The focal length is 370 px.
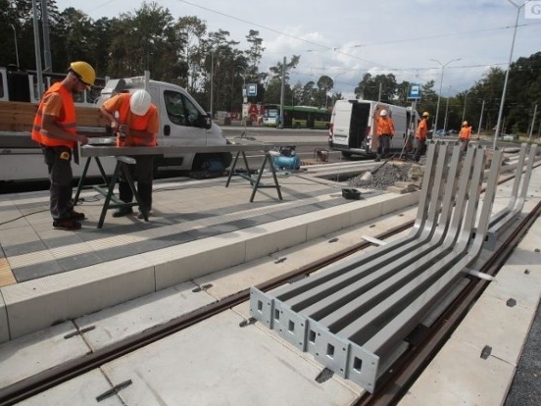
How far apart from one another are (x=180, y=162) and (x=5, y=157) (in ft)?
10.7

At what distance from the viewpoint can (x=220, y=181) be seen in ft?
26.4

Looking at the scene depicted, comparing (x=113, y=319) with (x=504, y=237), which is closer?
(x=113, y=319)

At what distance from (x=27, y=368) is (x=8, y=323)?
44cm

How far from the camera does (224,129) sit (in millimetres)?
33136

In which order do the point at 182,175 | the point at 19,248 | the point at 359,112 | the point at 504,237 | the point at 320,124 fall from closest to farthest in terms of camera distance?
1. the point at 19,248
2. the point at 504,237
3. the point at 182,175
4. the point at 359,112
5. the point at 320,124

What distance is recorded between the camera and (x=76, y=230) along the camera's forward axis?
445 centimetres

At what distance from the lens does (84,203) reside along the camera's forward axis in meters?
5.72

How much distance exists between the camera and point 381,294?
3.34 meters

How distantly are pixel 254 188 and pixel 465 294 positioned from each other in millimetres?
3590

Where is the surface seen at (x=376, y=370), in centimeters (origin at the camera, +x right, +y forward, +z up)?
(68, 234, -107)

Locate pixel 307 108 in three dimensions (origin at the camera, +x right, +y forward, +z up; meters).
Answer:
(5.00, 49.41, 12.82)

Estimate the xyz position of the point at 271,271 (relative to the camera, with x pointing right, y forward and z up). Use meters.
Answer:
(0.02, 4.28, -0.79)

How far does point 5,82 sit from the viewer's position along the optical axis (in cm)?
1437

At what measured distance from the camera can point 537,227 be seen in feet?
22.8

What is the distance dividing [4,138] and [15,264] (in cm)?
432

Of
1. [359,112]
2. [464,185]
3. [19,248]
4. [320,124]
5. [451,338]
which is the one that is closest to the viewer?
[451,338]

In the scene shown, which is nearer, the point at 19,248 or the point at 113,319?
the point at 113,319

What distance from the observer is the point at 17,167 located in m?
6.78

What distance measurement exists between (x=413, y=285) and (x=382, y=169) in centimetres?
652

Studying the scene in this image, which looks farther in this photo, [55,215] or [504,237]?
[504,237]

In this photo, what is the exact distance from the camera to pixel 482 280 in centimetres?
428

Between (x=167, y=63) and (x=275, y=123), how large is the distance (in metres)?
17.0
